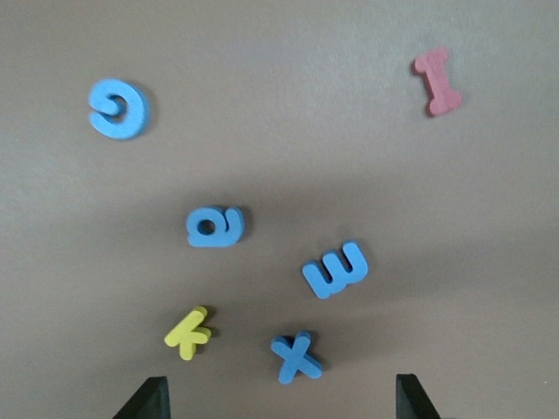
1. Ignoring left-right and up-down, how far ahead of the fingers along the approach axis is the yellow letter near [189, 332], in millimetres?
86 millimetres
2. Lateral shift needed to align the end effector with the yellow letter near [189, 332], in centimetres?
6.6 centimetres left
